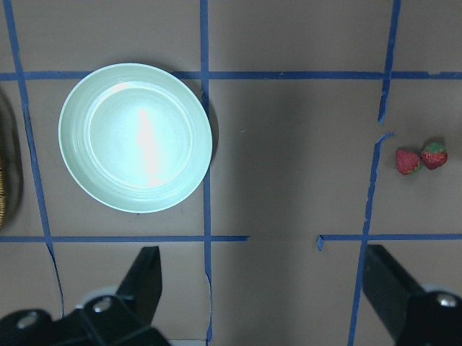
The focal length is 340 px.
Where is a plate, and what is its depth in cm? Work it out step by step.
Pixel: (135, 135)
Edges: (58, 138), (211, 138)
Apparent size = 211 − 58 = 153 px
Actual size ≈ 19.6 cm
Depth = focal length × actual size / apparent size = 340 × 19.6 / 153 = 43.6 cm
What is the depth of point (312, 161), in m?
0.475
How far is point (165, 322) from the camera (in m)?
0.554
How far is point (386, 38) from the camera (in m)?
0.430
